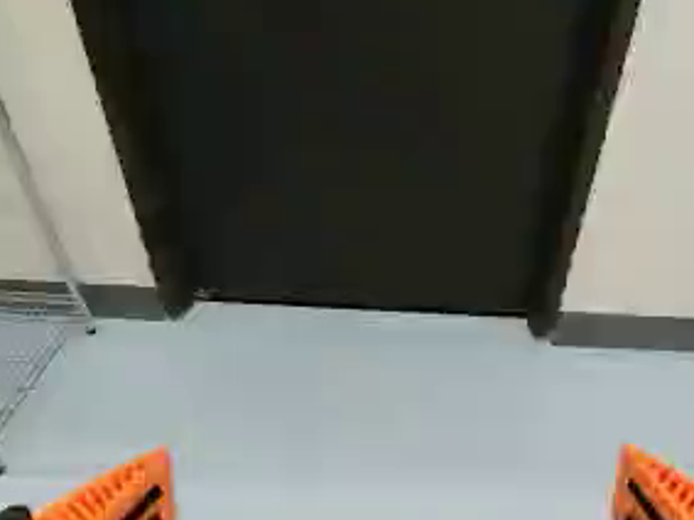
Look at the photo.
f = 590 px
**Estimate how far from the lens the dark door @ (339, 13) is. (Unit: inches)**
44.7in.

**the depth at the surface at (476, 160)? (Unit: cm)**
Looks like 124.7cm.

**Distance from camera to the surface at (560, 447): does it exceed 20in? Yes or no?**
Yes

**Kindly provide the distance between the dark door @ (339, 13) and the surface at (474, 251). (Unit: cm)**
About 57.8cm apart.

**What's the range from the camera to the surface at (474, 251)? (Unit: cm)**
Looks like 136.8cm.

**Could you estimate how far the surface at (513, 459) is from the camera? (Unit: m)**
1.051m, roughly.

